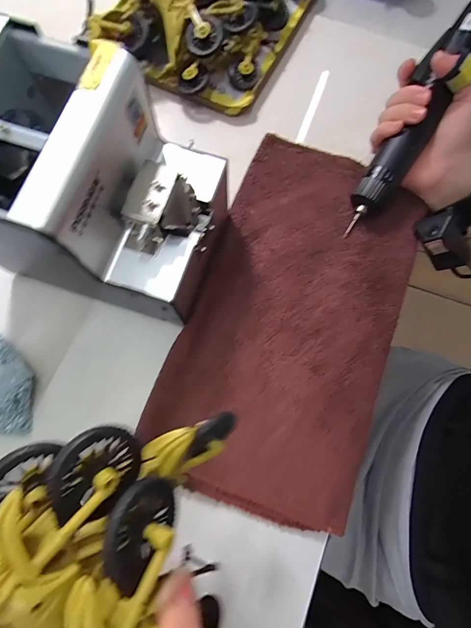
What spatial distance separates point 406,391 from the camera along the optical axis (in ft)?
1.37

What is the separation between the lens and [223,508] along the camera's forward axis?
0.26 m

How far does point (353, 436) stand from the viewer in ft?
0.89

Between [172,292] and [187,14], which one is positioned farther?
[187,14]

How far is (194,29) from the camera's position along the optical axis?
1.053ft

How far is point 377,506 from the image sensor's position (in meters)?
0.37

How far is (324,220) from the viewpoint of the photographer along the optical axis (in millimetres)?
322

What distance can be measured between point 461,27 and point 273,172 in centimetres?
19.5

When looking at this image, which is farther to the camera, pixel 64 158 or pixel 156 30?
pixel 156 30

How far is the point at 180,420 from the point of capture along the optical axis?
266 millimetres

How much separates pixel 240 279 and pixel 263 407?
12.1 cm

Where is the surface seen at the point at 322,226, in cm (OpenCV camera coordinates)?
(8.7, -8.7, 32.1)

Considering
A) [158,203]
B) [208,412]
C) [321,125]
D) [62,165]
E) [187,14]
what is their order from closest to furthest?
[62,165] → [158,203] → [208,412] → [187,14] → [321,125]

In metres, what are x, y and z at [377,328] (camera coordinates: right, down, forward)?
(0.134, 0.014, 0.297)

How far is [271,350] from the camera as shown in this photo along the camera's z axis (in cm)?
29.1

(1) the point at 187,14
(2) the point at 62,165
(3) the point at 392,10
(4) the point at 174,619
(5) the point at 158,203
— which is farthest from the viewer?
(3) the point at 392,10

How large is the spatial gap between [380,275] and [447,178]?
11.1 centimetres

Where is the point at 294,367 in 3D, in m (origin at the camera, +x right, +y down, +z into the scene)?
(0.054, 0.050, 0.287)

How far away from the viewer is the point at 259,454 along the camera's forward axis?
0.860 ft

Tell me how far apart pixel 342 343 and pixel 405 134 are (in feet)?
0.65

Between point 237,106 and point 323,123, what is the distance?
1.139 ft

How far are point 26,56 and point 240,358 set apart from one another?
0.26 m

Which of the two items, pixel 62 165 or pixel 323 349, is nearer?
pixel 62 165
